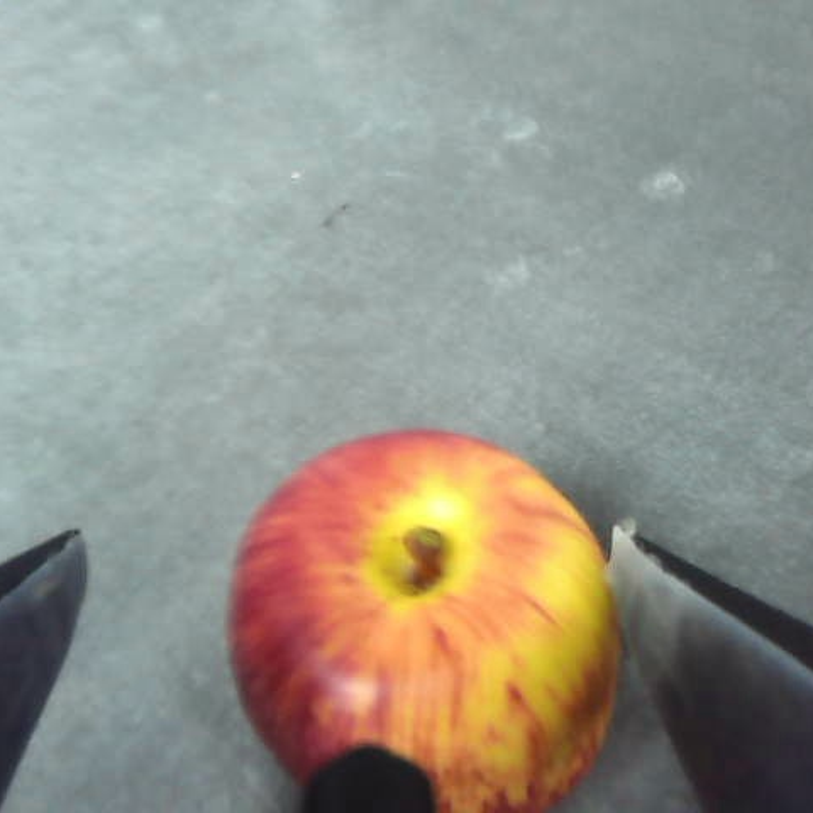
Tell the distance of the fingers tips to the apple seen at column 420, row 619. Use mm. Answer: I'd put it at 20 mm.
